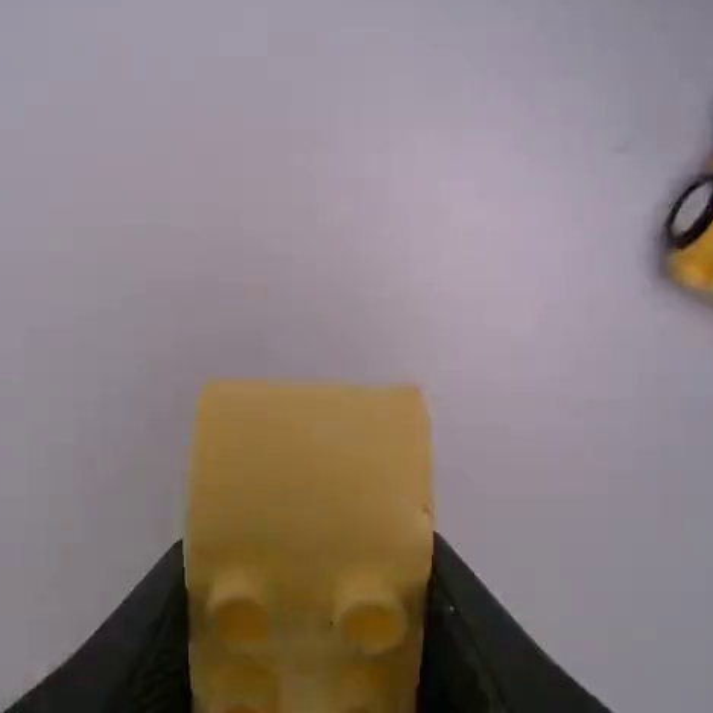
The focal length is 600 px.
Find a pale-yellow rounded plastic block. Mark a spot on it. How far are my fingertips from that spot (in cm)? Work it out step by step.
Where the fingertips would meet: pixel (308, 569), depth ~ 9.5 cm
Pale-yellow rounded plastic block: pixel (310, 537), depth ~ 7.7 cm
Forward = object depth - fingertip depth = 7.7 - 9.5 = -1.8 cm
Right of the fingertips ~ 0.0 cm
Down from the fingertips ~ -1.1 cm
Straight-line distance = sqrt(forward**2 + right**2 + down**2) = sqrt((-1.8)**2 + 0.0**2 + (-1.1)**2) = 2.1 cm
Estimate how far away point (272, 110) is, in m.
0.223
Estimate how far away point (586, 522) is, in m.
0.230
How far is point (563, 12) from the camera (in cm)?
20.9
